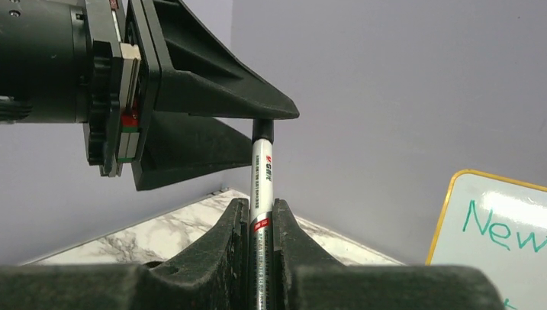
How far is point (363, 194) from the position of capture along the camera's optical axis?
696mm

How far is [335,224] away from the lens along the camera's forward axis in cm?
75.1

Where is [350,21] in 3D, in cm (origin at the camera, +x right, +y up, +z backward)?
(14.9, 25.7, -64.6)

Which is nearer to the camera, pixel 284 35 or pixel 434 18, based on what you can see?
pixel 434 18

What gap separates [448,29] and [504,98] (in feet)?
0.469

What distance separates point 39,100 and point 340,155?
622mm

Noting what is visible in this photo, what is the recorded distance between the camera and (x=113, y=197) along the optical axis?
0.682 m

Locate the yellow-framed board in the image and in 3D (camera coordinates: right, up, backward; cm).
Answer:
(517,208), at (34.2, -7.4, -45.6)

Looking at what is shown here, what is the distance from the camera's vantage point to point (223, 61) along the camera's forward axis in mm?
176

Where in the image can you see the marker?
[261, 185]

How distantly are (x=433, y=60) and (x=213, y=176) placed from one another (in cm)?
59.9

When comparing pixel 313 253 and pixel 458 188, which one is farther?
pixel 458 188

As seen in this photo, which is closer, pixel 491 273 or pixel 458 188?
pixel 491 273

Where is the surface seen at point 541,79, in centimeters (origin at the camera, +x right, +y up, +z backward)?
(40.1, 11.2, -49.2)

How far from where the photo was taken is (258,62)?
0.797 metres

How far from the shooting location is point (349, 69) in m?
0.665

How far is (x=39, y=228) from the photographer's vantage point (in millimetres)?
580

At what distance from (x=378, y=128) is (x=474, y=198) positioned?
0.743 feet

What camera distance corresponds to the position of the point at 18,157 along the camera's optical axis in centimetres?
52.7
